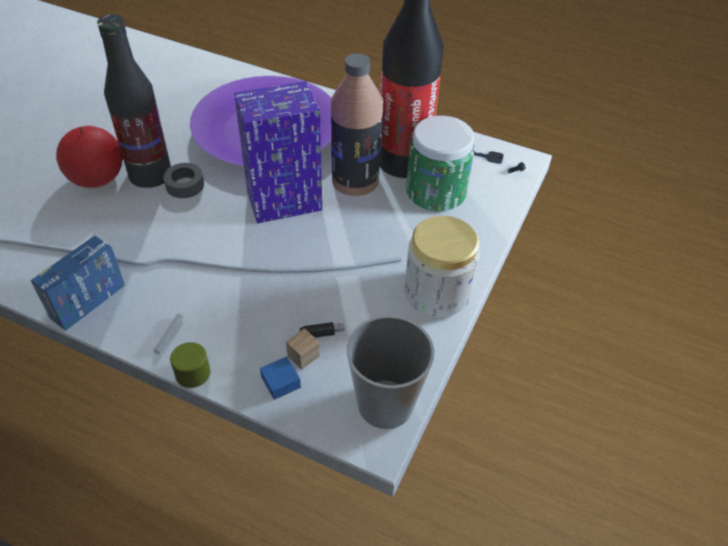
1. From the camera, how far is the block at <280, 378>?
around 76.4 centimeters
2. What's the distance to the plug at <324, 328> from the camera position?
around 81.4 centimeters
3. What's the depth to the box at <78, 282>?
around 79.8 centimeters
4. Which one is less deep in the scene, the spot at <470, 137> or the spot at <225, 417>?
the spot at <225, 417>
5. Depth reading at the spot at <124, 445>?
around 151.5 centimeters
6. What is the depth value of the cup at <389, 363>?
around 76.2 centimeters
